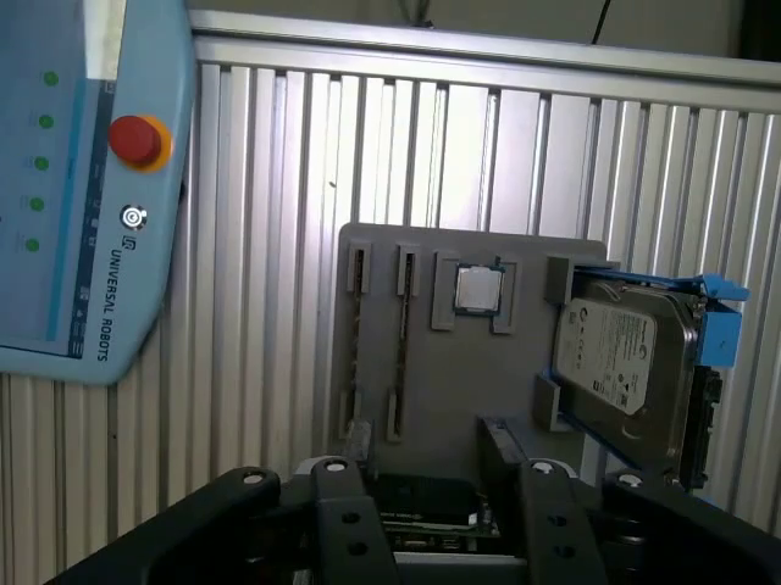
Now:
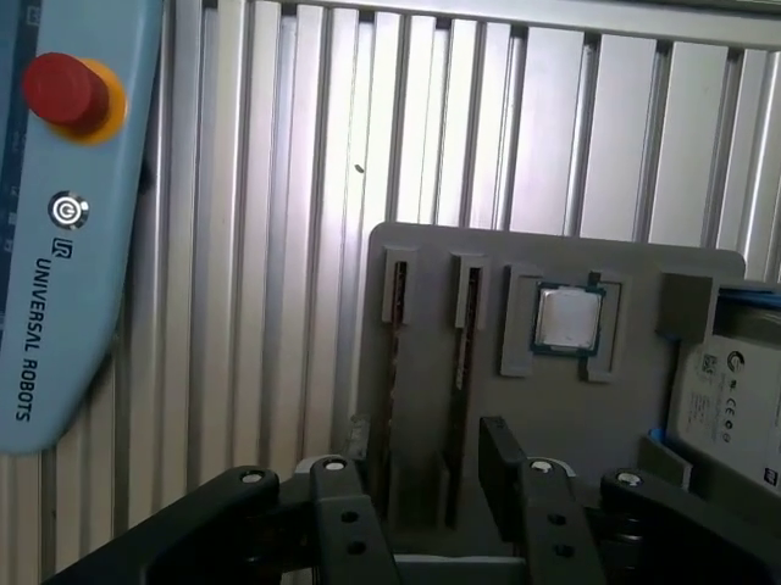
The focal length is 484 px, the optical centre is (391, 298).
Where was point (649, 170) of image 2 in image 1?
[538, 183]
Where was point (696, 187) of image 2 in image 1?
[571, 195]
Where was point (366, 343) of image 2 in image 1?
[338, 307]
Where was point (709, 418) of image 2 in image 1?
[571, 355]
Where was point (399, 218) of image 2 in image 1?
[360, 218]
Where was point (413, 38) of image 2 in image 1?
[368, 93]
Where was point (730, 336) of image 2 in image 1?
[582, 298]
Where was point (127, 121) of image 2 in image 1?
[172, 155]
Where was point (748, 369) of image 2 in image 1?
[589, 319]
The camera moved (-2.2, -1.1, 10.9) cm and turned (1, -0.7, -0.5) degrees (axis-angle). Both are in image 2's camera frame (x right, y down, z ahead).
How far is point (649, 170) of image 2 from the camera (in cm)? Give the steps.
Same point in image 1: (538, 183)
Lens distortion: small
With the camera's turn undone = (538, 183) rotated by (-1, 0.7, 0.5) degrees = (545, 193)
Parallax in x = 545 - 649 = -104 px
Pixels from centre = 545 - 391 = 154 px
Depth = (focal length * move right - pixels from centre * move ahead) / parallax = (484 * (-2.2) - 154 * 10.9) / (-104) = (-1064.8 - 1678.6) / (-104) = -2743.4 / (-104) = 26.4 cm
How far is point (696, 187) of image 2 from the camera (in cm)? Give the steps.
Same point in image 1: (571, 195)
Lens distortion: small
With the camera's turn undone = (571, 195) rotated by (-1, 0.7, 0.5) degrees = (578, 205)
Parallax in x = 578 - 696 = -118 px
Pixels from centre = 578 - 391 = 187 px
Depth = (focal length * move right - pixels from centre * move ahead) / parallax = (484 * (-2.2) - 187 * 10.9) / (-118) = (-1064.8 - 2038.3) / (-118) = -3103.1 / (-118) = 26.3 cm
